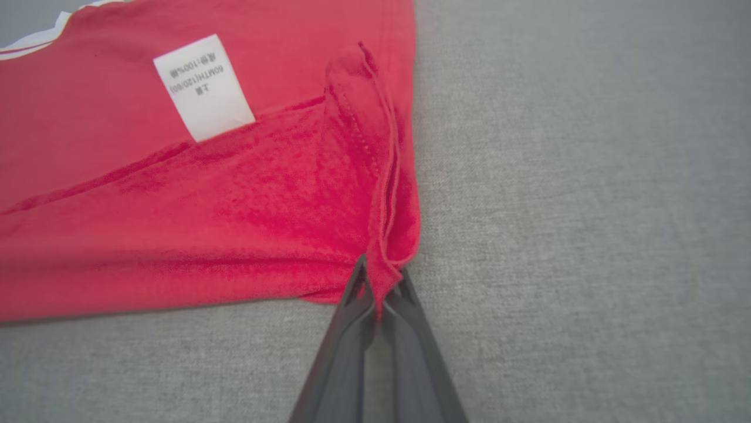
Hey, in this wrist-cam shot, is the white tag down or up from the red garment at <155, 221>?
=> up
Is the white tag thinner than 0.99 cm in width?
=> no
